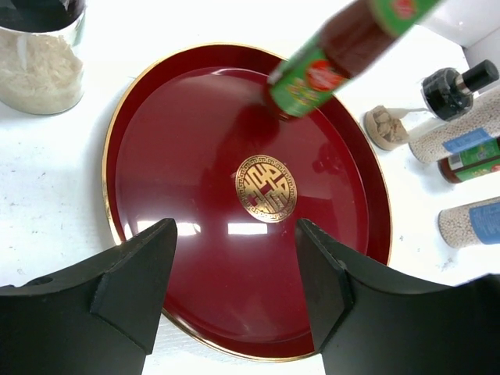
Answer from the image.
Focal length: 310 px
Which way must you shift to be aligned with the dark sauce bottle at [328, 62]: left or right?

right

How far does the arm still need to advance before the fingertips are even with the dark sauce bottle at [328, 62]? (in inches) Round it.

6

